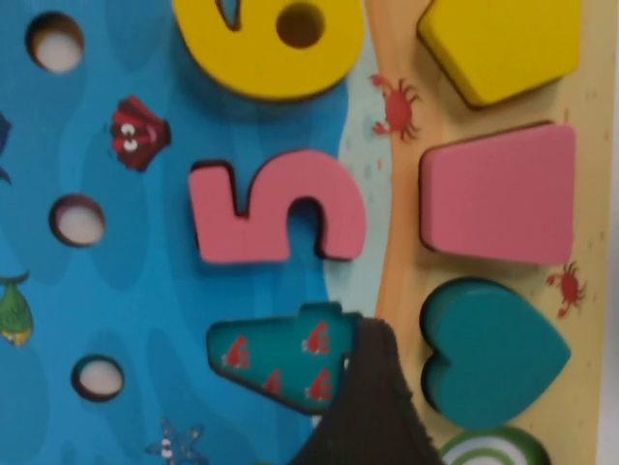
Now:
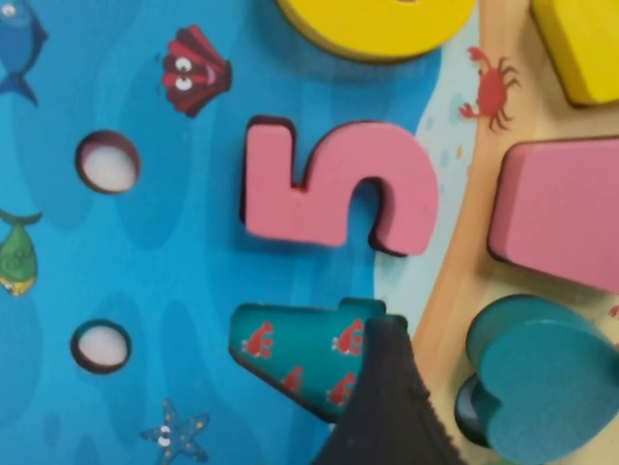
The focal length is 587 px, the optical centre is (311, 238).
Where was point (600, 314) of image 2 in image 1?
[537, 284]
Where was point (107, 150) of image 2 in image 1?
[76, 210]
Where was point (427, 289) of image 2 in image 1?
[374, 286]
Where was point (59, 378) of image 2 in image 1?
[67, 411]
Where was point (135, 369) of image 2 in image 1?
[131, 393]
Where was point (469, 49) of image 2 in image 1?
[371, 77]
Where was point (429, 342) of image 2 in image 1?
hidden
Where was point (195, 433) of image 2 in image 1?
[193, 442]
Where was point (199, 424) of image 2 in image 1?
[195, 434]
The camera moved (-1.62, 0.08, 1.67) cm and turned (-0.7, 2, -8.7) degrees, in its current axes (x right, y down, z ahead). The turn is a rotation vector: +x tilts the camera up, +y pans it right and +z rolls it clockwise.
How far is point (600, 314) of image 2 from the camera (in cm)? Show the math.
Same point in image 1: (537, 284)
Lens distortion: small
Without the rotation = (537, 284) rotated by (0.7, -2, 8.7) degrees = (505, 308)
Parallax in x = 505 - 600 = -95 px
Pixels from centre = 505 - 311 = 194 px
Depth = (focal length × move right - pixels from centre × move ahead) / parallax = (587 × (-1.62) - 194 × 1.67) / (-95) = (-950.94 - 323.98) / (-95) = -1274.92 / (-95) = 13.4 cm
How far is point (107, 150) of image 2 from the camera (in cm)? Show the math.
Same point in image 1: (76, 210)
Lens distortion: small
Without the rotation = (76, 210) rotated by (0.7, -2, 8.7) degrees = (59, 165)
Parallax in x = 59 - 107 = -48 px
Pixels from centre = 59 - 311 = -252 px
Depth = (focal length × move right - pixels from centre × move ahead) / parallax = (587 × (-1.62) - (-252) × 1.67) / (-48) = (-950.94 - (-420.84)) / (-48) = -530.1 / (-48) = 11.0 cm
